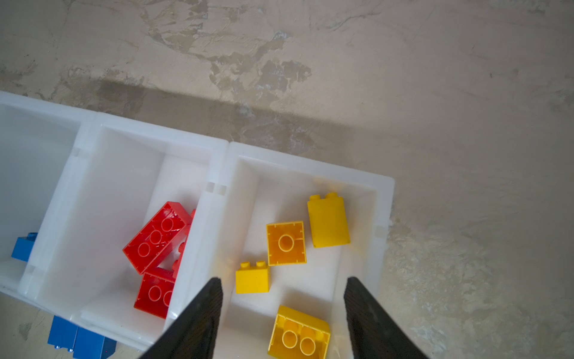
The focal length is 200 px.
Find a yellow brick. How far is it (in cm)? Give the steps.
Location: (327, 218)
Endpoints: (310, 222), (345, 217)
Apparent span = √((345 - 310)² + (222 - 217)²) = 35 px
Actual span ≈ 3.1 cm
Distance from the camera = focal length × actual span / apparent span = 200 × 3.1 / 35 = 17.7 cm
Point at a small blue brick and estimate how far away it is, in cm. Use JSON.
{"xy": [62, 335], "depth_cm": 20.9}
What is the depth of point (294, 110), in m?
0.24
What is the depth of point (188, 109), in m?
0.25
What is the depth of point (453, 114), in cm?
21.6
